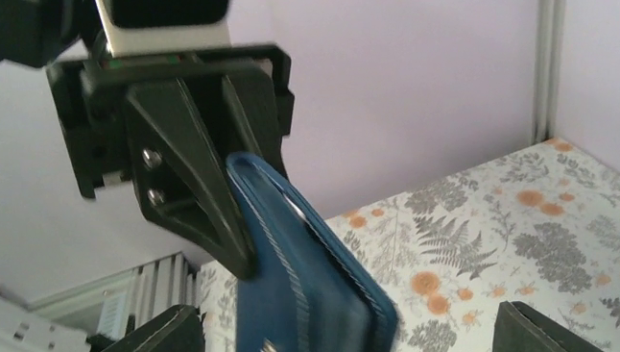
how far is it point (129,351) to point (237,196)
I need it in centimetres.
distance from point (129,351) to point (237,196) is roughly 7.4 centimetres

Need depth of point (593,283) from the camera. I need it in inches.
Along the camera's viewing axis, point (593,283) is 19.5 inches out.

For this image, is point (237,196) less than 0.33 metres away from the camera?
Yes.

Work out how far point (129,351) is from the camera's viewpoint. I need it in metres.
The distance from the camera to point (129,351) is 0.072 metres.

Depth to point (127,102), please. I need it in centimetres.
Measured from the camera, point (127,102) is 15.5 centimetres away.

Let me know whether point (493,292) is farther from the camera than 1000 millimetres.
No.

